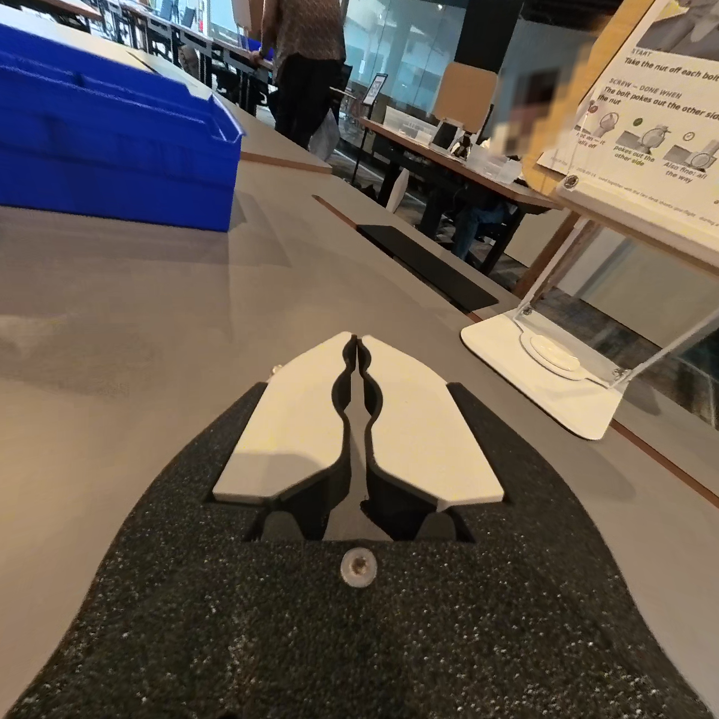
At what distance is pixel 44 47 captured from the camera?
0.325 meters

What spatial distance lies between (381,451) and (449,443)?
0.056 feet

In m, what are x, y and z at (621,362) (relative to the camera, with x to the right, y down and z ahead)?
(1.980, 0.021, 2.280)

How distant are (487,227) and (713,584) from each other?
93.90 inches

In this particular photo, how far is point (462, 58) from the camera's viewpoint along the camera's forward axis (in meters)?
1.528

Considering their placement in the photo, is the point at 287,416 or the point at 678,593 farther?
the point at 678,593

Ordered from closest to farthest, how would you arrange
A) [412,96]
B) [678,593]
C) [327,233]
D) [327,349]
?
[327,349]
[678,593]
[327,233]
[412,96]

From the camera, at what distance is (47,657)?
0.101 m

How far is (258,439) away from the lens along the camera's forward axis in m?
0.075

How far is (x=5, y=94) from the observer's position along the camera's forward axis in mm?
214

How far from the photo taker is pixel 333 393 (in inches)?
3.57

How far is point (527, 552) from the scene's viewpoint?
5.4 cm

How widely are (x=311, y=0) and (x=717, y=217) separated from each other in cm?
295.3

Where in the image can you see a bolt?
(277, 368)

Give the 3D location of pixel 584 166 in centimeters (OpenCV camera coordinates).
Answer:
(22.3, -19.1, 29.9)

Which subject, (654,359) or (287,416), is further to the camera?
(654,359)

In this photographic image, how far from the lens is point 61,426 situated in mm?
152

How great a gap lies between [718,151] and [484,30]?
5.939 ft
